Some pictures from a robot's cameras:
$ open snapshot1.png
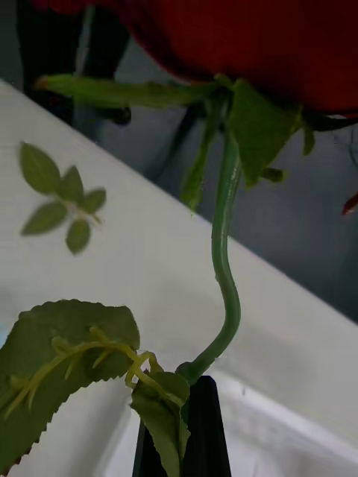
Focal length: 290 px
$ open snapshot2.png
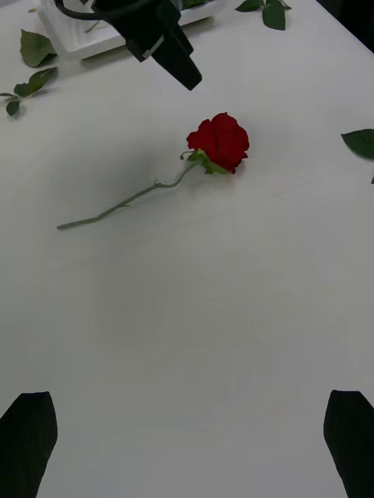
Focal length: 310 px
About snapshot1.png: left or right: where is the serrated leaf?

left

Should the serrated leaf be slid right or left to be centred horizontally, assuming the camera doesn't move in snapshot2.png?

left

